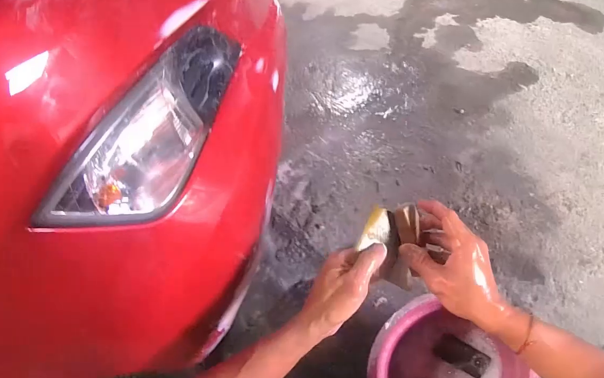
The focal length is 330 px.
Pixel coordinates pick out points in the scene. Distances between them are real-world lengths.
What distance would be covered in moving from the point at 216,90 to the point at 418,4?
120.0 cm

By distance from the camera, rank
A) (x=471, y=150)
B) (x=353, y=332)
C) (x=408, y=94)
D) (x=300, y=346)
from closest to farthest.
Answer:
(x=300, y=346)
(x=353, y=332)
(x=471, y=150)
(x=408, y=94)

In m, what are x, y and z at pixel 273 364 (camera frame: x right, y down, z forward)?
(-0.039, 0.186, 0.317)

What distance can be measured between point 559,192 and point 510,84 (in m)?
0.411

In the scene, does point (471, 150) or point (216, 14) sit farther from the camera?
point (471, 150)

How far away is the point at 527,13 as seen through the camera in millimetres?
1000

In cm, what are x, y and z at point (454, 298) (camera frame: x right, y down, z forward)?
(15.2, 11.2, 29.4)

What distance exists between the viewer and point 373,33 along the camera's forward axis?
115.9cm

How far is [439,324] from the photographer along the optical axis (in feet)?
1.878

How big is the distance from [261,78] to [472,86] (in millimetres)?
747

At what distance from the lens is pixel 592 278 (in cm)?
53.0

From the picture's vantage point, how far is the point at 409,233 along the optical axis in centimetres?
35.2

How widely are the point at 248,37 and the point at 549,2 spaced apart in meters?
1.428

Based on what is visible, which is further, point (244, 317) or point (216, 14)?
point (244, 317)

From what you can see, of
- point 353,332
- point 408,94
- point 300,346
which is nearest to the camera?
point 300,346

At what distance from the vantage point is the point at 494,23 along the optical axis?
101.3cm

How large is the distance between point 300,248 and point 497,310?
24.23 inches

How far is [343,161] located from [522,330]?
0.728 metres

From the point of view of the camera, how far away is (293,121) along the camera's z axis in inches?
43.66

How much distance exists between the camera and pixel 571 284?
549 millimetres

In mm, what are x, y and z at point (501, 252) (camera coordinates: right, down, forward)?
(467, 149, 662)

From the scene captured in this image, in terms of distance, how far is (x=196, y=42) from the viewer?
0.365 m

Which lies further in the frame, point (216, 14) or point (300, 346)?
point (216, 14)
